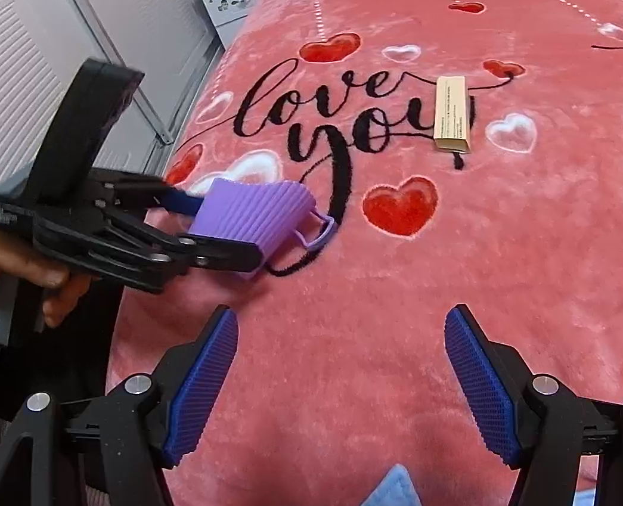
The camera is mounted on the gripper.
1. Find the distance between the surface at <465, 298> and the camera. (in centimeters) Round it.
Approximately 21 centimeters.
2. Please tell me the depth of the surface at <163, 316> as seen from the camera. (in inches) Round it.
The camera is 10 inches from the surface at <163, 316>.
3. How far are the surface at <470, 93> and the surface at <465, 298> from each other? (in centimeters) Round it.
Somewhere around 22 centimeters.
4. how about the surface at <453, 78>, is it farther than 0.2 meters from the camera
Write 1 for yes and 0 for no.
1
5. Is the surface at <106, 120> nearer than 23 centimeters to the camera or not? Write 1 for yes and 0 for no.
1
